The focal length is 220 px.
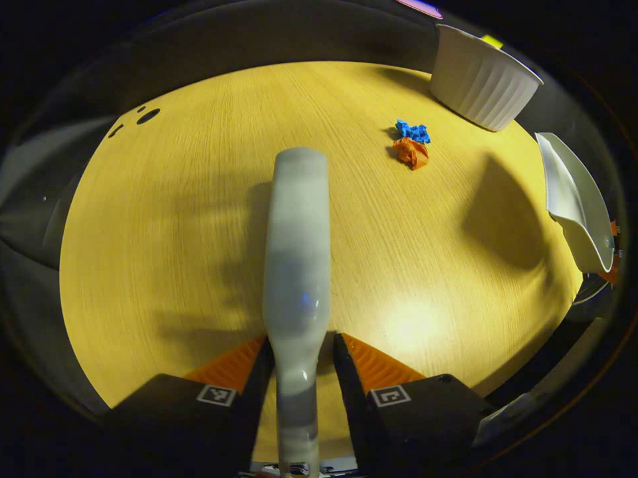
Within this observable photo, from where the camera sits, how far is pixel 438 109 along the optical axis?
267 millimetres

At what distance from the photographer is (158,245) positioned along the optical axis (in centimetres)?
14.7

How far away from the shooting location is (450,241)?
6.72 inches

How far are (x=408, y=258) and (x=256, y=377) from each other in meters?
0.14

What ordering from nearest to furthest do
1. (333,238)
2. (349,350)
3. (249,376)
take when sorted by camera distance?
(249,376) → (349,350) → (333,238)

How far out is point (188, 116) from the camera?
21.0 cm

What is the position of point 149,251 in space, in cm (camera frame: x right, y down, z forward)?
(-14.8, 1.2, 14.4)

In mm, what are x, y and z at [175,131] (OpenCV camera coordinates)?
(-185, -166, 199)

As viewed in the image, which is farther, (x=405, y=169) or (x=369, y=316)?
(x=405, y=169)

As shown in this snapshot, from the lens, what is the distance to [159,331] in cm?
12.0

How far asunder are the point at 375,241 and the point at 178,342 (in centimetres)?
18.3

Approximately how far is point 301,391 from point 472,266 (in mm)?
184

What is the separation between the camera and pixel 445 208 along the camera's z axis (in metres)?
0.18

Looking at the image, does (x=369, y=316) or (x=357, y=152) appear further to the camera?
(x=357, y=152)

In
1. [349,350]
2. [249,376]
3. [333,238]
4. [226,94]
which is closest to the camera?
[249,376]

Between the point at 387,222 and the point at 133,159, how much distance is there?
31.6 centimetres

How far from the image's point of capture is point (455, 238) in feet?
0.56

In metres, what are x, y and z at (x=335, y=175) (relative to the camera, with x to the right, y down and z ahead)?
(0.016, -0.065, 0.185)

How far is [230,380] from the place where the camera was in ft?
0.24

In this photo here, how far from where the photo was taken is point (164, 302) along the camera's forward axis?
13.0 centimetres

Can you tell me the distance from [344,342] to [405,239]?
0.10 meters

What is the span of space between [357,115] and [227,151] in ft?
0.56

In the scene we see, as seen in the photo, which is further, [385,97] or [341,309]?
[385,97]
